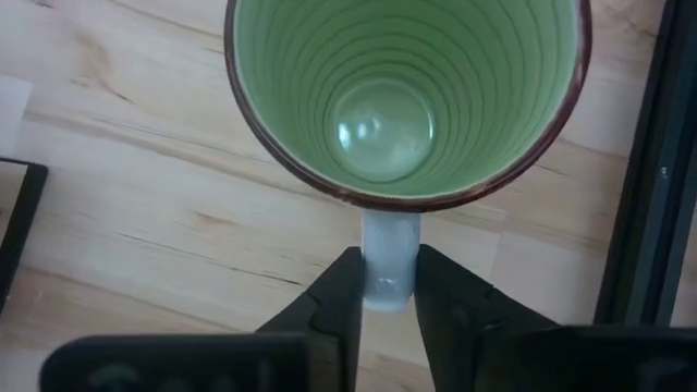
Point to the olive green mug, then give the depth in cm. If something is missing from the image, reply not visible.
x=403, y=98, 15 cm
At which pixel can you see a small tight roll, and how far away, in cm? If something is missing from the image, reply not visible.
not visible
